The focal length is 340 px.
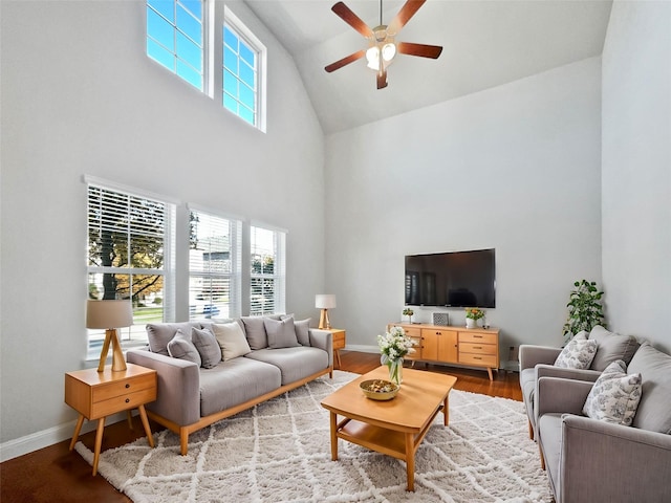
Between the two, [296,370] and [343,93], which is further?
[343,93]

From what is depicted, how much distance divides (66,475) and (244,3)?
226 inches

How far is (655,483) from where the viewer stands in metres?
1.40

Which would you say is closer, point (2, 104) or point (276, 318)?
point (2, 104)

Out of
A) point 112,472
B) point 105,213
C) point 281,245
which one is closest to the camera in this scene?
point 112,472

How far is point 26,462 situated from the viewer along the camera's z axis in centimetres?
243

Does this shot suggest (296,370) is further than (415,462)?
Yes

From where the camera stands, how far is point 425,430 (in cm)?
248

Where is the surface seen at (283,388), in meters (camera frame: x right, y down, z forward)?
(-0.54, 1.43, 3.54)

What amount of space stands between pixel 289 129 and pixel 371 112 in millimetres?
1494

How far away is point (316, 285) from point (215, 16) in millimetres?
4307

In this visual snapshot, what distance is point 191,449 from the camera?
2582mm

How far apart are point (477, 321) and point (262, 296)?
3.23m

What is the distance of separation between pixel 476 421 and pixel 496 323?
2.21 m

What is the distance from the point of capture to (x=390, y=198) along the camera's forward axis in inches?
234

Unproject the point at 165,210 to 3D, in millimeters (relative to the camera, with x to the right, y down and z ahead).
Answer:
(-1866, -454, 3719)

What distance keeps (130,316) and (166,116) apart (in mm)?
2267

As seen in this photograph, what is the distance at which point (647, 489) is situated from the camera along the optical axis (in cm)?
141

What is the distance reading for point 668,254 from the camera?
235cm

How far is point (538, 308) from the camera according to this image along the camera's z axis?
186 inches

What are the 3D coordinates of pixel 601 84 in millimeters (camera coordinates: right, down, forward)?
(3465, -2180, 4426)

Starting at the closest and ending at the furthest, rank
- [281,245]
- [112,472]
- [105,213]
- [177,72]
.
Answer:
[112,472], [105,213], [177,72], [281,245]

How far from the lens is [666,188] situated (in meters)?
2.41
